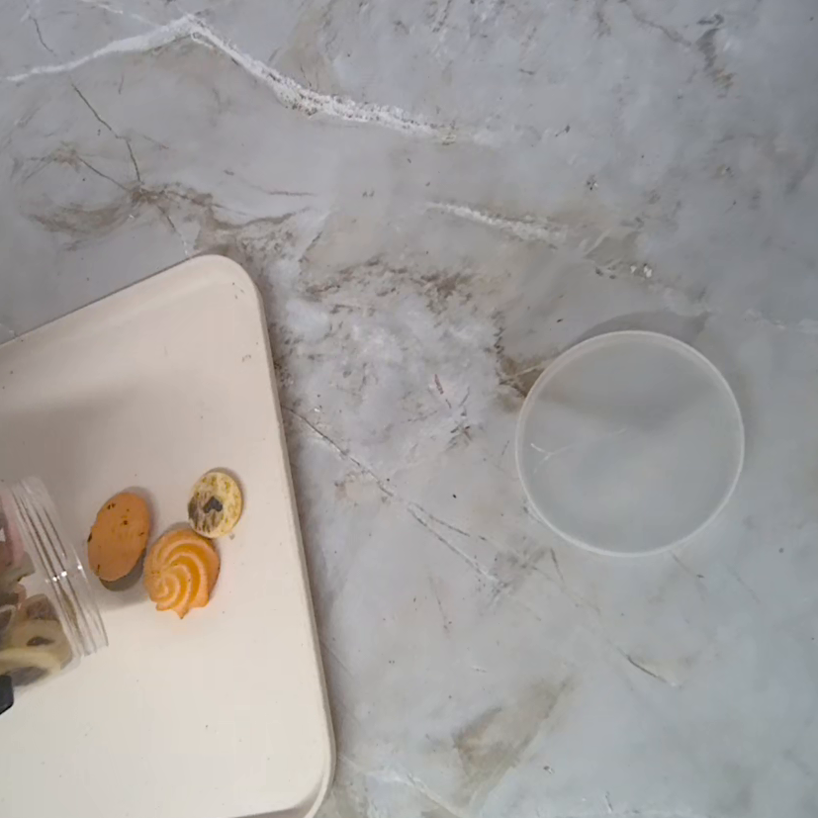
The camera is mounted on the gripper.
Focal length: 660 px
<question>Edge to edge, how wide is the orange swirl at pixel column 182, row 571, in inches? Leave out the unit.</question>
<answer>1.4</answer>
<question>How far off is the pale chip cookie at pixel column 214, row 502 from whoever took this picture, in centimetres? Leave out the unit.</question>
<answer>33.1</answer>
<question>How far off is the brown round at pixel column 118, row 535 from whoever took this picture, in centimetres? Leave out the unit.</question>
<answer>34.3</answer>
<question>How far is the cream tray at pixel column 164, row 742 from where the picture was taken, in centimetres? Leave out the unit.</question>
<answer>32.6</answer>
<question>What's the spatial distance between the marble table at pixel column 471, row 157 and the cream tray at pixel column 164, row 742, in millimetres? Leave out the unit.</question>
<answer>302</answer>
